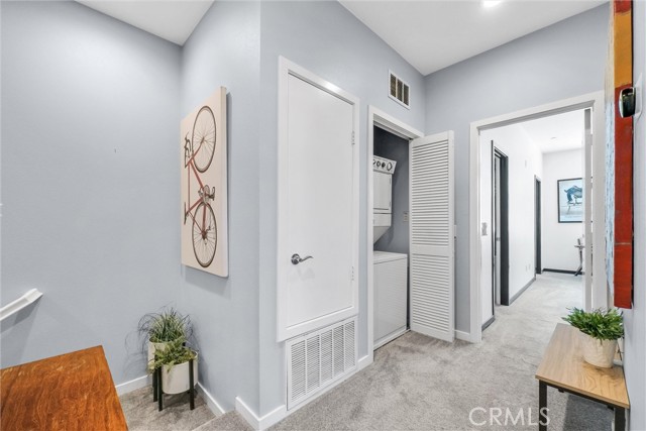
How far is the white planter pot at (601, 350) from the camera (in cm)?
145.1
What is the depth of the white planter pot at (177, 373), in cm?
203.5
